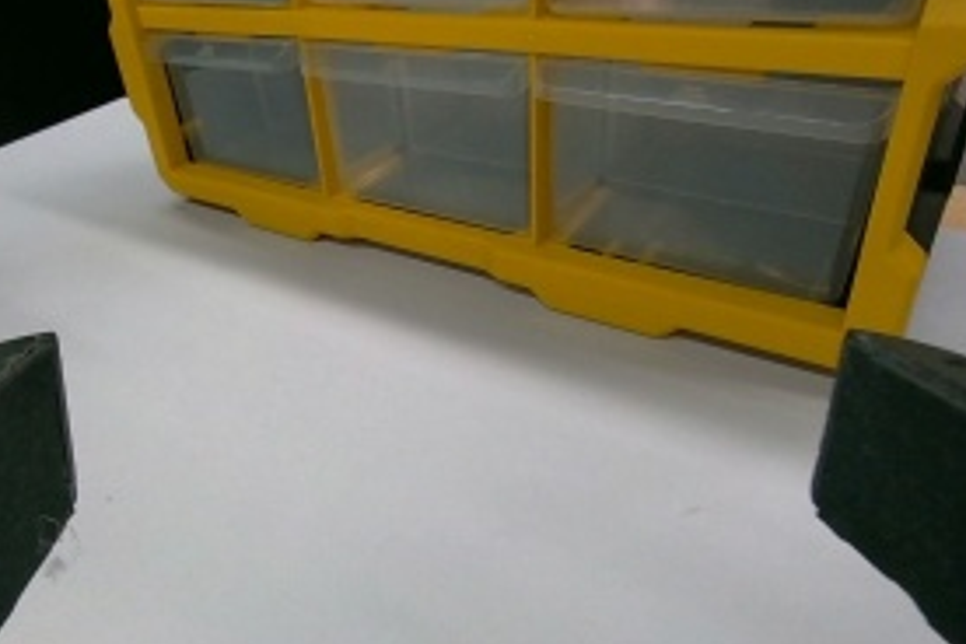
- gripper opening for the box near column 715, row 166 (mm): 110
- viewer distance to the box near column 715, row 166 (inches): 10.7
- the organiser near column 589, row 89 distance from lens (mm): 271
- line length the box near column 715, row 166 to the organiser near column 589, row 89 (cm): 5.3
